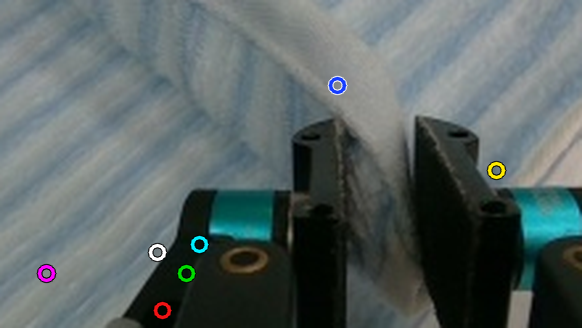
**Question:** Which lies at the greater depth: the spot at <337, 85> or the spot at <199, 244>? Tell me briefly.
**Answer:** The farther one is the spot at <337, 85>.

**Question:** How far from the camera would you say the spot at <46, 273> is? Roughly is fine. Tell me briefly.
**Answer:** That's 14 cm.

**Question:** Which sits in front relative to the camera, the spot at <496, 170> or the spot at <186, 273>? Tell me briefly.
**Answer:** Looks like the spot at <186, 273>.

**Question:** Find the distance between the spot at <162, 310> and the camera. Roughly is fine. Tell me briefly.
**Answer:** The camera is 7 cm from the spot at <162, 310>.

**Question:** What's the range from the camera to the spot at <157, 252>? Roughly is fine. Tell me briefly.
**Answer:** The depth is 14 cm.

